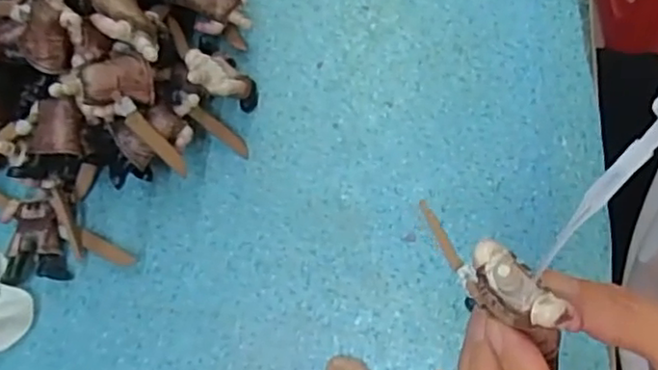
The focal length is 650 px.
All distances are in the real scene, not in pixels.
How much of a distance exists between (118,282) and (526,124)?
253mm

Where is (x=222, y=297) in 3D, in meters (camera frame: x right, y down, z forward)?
(-0.059, 0.062, 0.375)

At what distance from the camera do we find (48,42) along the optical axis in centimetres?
32.4

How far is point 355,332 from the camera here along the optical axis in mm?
361

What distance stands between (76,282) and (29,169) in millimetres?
74

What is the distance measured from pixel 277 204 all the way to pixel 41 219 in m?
0.133

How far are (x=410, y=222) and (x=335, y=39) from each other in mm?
124

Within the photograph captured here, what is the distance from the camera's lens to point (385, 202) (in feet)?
1.229

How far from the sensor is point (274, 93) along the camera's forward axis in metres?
0.397

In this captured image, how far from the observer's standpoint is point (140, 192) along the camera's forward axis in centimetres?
39.4

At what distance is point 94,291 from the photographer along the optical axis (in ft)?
1.260

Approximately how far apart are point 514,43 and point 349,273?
0.170 metres

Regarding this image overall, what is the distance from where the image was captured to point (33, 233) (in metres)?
0.378

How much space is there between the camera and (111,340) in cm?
37.8

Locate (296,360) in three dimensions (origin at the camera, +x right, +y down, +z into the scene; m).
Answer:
(-0.017, 0.093, 0.362)

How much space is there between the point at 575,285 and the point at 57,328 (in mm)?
294

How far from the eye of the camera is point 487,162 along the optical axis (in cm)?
37.2

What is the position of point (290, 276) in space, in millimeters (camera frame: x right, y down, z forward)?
(-21, 50, 372)
